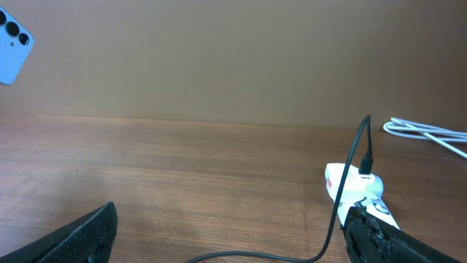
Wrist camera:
side shift to align with the phone seen at column 17, row 39 (inches; count right as positive) = -9.3
end effector approach distance the phone seen at column 17, row 39 (inches) = 8.0
